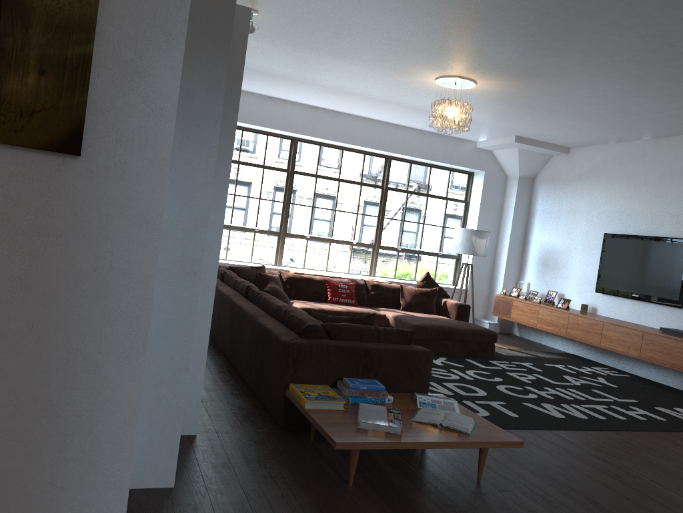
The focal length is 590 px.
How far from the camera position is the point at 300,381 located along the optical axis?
362cm

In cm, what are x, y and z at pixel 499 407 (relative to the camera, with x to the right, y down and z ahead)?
(130, 124, 489)

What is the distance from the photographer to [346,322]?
4.24m

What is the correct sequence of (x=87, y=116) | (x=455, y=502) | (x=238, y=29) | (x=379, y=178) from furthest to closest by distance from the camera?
(x=379, y=178) > (x=238, y=29) > (x=455, y=502) > (x=87, y=116)

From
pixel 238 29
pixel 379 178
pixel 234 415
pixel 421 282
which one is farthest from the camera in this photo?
pixel 379 178

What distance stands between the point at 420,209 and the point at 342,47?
4407 mm

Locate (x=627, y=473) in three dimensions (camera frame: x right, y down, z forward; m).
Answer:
(1.80, 1.36, 3.72)

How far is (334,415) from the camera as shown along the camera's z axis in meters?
3.20

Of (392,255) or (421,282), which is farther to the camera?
(392,255)

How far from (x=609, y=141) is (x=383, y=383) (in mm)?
5984

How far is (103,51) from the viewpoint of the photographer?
1.27m

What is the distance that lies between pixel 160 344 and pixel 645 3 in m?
3.64

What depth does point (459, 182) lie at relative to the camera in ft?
32.5

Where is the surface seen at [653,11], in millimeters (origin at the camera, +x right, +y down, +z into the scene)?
(2075, -1627, 3936)

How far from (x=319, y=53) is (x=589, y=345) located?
536 cm

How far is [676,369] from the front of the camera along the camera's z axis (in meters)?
6.40

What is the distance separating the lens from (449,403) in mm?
3671

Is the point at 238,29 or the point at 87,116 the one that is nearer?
the point at 87,116

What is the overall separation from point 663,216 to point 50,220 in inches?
299

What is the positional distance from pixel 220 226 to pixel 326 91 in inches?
182

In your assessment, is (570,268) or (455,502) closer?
(455,502)

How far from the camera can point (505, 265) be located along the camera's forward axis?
957 cm

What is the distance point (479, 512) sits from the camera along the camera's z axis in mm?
2873
